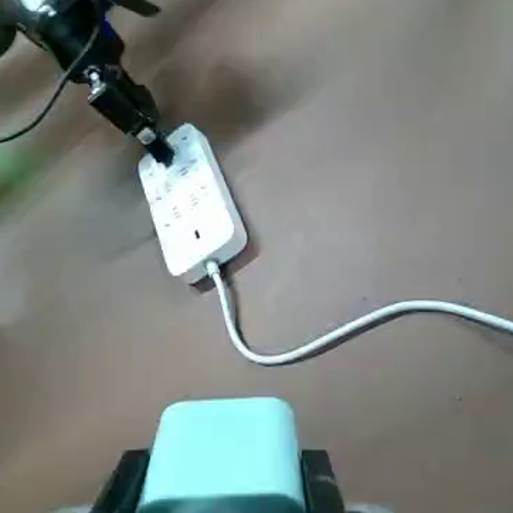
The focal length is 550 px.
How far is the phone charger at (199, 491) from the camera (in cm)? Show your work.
Physical size ≈ 3.8 cm
Edges: (140, 494), (303, 487)
Size in pixels = sqrt((303 - 140)^2 + (494 - 487)^2) = 163 px
Depth = focal length * physical size / size in pixels = 550 * 3.8 / 163 = 12.8 cm
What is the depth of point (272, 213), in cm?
56.7
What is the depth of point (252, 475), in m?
0.13
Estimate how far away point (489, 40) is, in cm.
50.2
